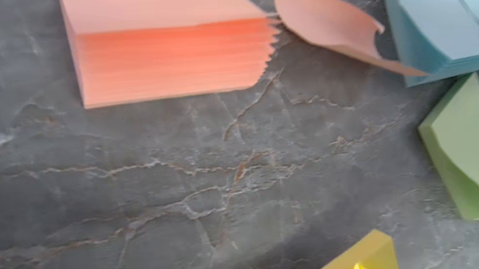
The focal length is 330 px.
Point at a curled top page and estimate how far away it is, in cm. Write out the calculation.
Pixel: (320, 17)
Endpoints: (342, 53), (357, 8)
Apparent size = √((357 − 342)² + (53 − 8)²) = 47 px
Physical size ≈ 2.9 cm
Depth = focal length × physical size / apparent size = 330 × 2.9 / 47 = 20.4 cm
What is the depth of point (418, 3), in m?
0.225
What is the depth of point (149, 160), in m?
0.143
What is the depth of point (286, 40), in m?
0.186
